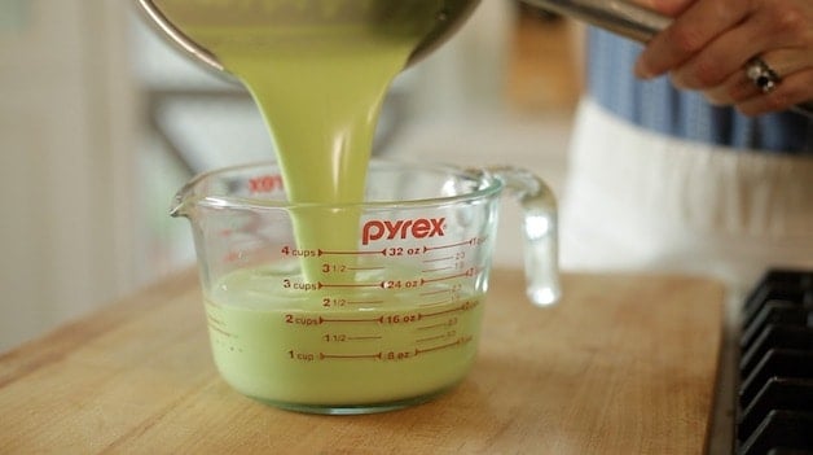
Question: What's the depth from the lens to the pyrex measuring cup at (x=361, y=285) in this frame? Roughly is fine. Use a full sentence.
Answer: The camera depth at the pyrex measuring cup at (x=361, y=285) is 87 centimeters.

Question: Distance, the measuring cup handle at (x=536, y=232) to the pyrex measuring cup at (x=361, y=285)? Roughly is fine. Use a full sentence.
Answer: Measured in 3D, the distance from the measuring cup handle at (x=536, y=232) to the pyrex measuring cup at (x=361, y=285) is 11 centimeters.

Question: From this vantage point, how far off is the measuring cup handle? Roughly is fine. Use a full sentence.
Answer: The measuring cup handle is at a depth of 93 centimeters.

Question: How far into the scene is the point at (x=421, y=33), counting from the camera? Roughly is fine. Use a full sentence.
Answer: Measured from the camera, the point at (x=421, y=33) is 94 centimeters away.

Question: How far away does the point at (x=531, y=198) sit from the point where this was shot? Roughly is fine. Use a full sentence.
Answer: Along the camera's viewing axis, the point at (x=531, y=198) is 93 centimeters out.

